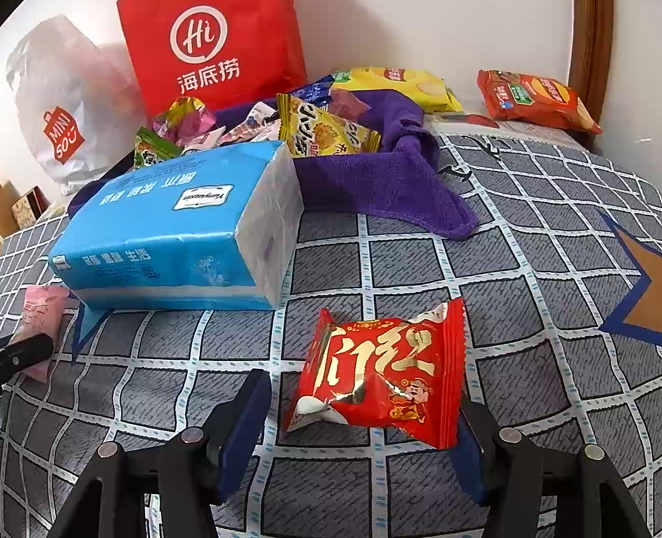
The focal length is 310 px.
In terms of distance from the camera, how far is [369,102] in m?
0.314

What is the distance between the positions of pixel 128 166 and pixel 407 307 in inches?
14.75

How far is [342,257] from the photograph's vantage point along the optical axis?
170mm

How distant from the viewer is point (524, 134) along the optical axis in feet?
0.956

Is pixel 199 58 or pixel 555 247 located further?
pixel 199 58

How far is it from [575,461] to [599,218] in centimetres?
20.6

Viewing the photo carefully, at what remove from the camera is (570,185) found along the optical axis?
20.0 centimetres

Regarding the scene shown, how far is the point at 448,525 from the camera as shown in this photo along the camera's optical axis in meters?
0.068

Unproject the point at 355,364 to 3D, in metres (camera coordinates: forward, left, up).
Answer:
(0.095, -0.008, -0.031)

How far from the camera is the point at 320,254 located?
17.3cm

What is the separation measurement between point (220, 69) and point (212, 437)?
0.406 meters

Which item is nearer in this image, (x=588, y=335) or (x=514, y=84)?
(x=588, y=335)

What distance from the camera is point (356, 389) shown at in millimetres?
90

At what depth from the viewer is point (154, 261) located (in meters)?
0.124

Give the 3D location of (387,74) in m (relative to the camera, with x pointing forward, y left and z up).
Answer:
(0.351, -0.071, 0.265)

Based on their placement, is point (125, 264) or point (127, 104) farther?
point (127, 104)

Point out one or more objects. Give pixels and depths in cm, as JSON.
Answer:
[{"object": "yellow chip bag", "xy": [398, 83], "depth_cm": 33.6}, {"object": "orange-red chip bag", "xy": [533, 99], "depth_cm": 31.2}, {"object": "blue tissue pack", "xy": [179, 231], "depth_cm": 11.4}, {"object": "purple towel", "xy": [383, 180], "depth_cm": 17.7}, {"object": "red snack packet", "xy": [383, 381], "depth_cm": 8.9}]

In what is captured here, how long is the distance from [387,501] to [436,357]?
5.2 cm
